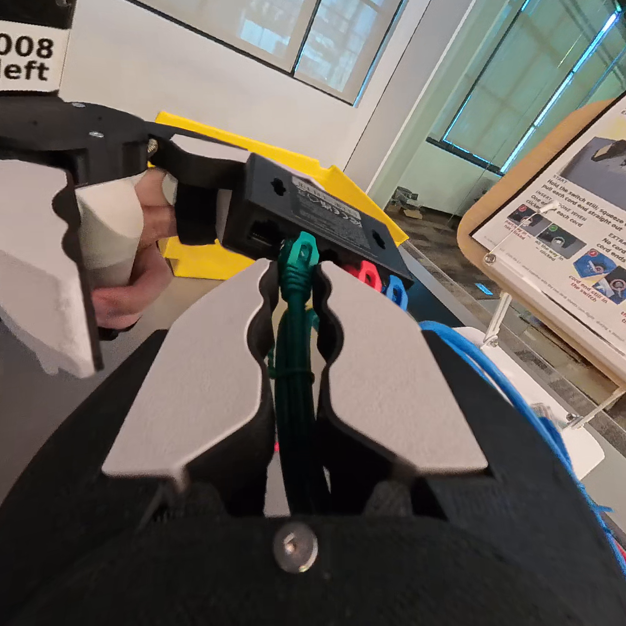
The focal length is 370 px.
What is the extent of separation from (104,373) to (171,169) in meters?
0.164

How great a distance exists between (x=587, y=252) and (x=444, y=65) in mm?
3593

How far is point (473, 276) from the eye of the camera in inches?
137.81

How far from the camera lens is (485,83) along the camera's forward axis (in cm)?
395.4

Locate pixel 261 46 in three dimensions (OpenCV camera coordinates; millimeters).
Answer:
(-386, -1981, 2598)

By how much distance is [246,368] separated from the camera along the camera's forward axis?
84 millimetres

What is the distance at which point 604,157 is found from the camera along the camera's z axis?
1.315ft

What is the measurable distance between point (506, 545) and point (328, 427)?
3.2 centimetres

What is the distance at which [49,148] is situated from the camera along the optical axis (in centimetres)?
13.2

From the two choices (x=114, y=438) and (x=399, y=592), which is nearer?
(x=399, y=592)

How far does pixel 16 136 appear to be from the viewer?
12.6cm

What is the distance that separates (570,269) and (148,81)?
280.8cm

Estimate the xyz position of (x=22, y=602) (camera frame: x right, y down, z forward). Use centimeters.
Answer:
(-3.8, 3.7, 5.0)

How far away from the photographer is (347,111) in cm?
326.6

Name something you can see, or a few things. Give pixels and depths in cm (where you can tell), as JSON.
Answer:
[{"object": "blue cord", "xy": [496, 376]}, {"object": "switch", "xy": [318, 213], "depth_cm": 16.0}]

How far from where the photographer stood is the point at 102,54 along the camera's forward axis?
83.27 inches
